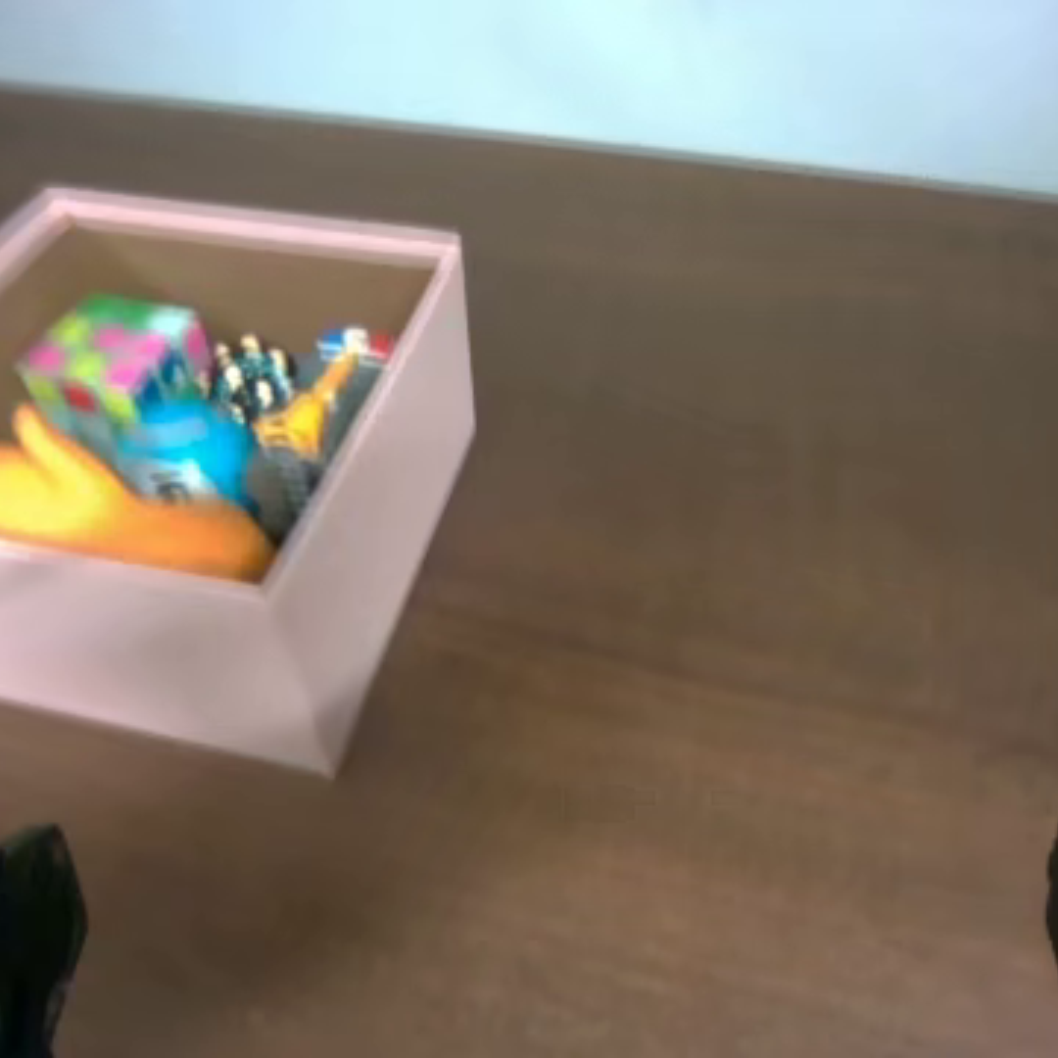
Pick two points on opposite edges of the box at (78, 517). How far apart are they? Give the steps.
Real size ≈ 21.6 cm
Endpoints: (36, 706), (150, 201)
Apparent size = √((150 - 36)² + (706 - 201)²) = 518 px
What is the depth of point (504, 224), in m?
0.59
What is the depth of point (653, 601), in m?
0.39
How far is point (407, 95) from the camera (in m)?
0.67
